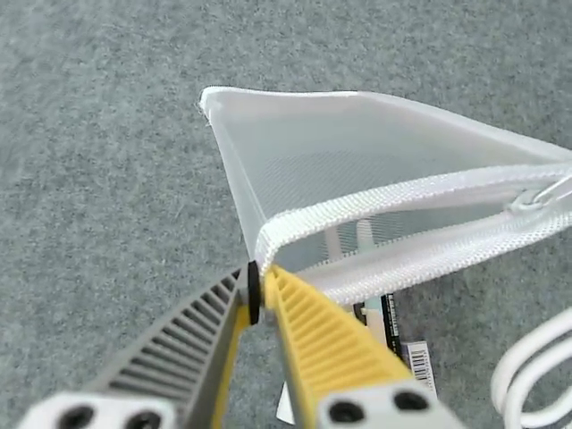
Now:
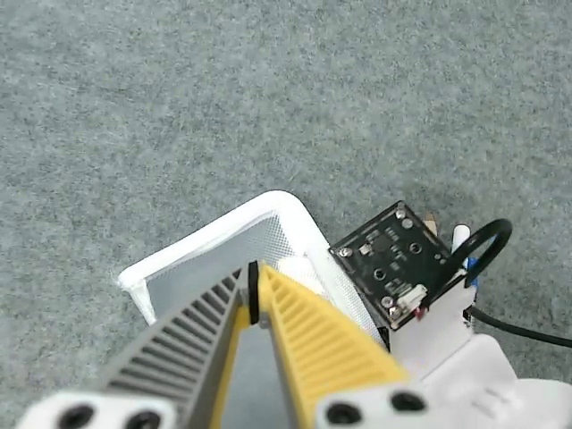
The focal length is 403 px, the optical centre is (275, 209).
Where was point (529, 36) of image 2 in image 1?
[387, 28]
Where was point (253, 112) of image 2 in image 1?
[122, 155]
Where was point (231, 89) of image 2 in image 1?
[93, 136]
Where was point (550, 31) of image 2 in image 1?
[407, 19]
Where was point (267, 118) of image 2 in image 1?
[140, 158]
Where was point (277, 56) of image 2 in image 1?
[138, 93]
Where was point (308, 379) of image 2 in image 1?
on the gripper
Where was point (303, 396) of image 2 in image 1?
on the gripper
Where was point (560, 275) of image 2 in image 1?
hidden
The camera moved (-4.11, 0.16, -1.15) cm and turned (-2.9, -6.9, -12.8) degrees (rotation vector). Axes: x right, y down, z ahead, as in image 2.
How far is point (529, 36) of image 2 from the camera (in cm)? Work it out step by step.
Same point in image 1: (387, 28)
Lens distortion: small
With the camera's turn undone = (387, 28) rotated by (2.9, 6.9, 12.8) degrees = (488, 31)
Disparity in x = 488 − 529 = -41 px
Pixels from centre = 488 − 275 = 213 px
Depth = (focal length × move right − pixels from centre × move ahead) / disparity = (403 × (-4.11) − 213 × (-1.15)) / (-41) = (-1656.33 − (-244.95)) / (-41) = -1411.38 / (-41) = 34.4 cm
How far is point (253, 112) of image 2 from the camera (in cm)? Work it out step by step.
Same point in image 1: (122, 155)
Lens distortion: small
With the camera's turn undone = (122, 155) rotated by (2.9, 6.9, 12.8) degrees = (191, 110)
Disparity in x = 191 − 253 = -62 px
Pixels from centre = 191 − 275 = -84 px
Depth = (focal length × move right − pixels from centre × move ahead) / disparity = (403 × (-4.11) − (-84) × (-1.15)) / (-62) = (-1656.33 − 96.6) / (-62) = -1752.93 / (-62) = 28.3 cm
